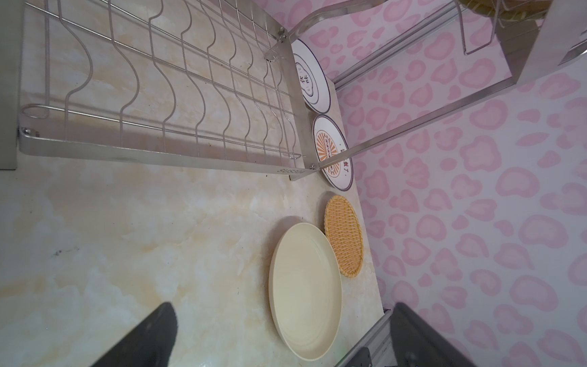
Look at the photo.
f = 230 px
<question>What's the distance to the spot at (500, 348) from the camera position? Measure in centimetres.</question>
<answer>That's 55.3 centimetres.</answer>
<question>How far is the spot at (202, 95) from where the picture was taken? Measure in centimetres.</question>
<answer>Somewhere near 33.4 centimetres.</answer>
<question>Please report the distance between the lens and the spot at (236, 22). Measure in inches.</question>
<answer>It's 17.6 inches away.</answer>
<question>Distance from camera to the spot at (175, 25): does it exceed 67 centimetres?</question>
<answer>no</answer>
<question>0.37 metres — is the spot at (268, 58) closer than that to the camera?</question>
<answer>no</answer>
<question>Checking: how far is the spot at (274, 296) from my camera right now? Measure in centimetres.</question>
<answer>That's 31.9 centimetres.</answer>
